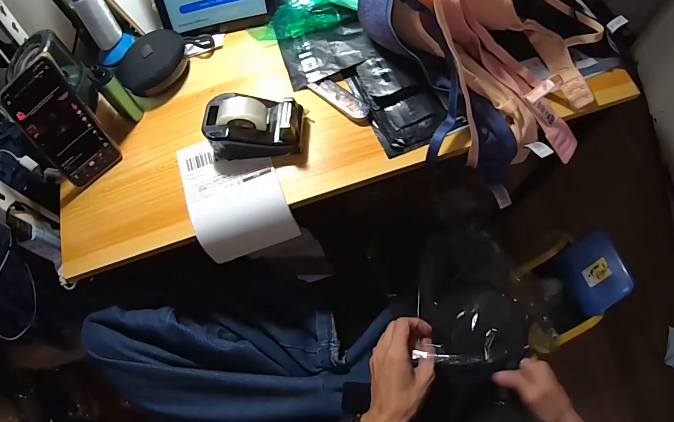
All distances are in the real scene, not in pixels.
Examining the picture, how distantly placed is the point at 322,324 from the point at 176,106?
0.32 meters

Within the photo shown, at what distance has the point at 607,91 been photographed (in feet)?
1.27

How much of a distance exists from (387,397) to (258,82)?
1.254ft

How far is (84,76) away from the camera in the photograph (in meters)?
0.34

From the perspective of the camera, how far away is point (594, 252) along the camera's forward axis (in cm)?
56.9

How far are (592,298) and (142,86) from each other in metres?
0.80

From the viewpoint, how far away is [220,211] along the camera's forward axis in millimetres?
362

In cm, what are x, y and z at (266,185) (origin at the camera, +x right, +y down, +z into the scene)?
(-7.0, -2.5, 36.9)

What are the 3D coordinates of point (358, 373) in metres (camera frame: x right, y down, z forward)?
(0.023, 0.208, 0.450)

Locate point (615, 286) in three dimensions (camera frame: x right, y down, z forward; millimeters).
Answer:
(504, 151, 545)

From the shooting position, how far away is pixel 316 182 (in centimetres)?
37.2

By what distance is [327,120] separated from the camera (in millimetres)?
392

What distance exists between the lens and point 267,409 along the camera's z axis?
15.93 inches

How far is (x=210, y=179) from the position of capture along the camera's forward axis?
1.232 feet

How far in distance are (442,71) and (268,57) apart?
23.6cm

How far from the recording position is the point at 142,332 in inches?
15.17
